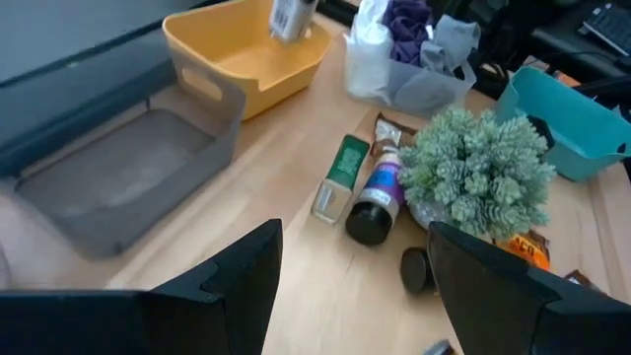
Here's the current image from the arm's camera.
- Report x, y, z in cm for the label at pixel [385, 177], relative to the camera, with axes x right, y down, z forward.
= (7.3, -0.3, 35.1)
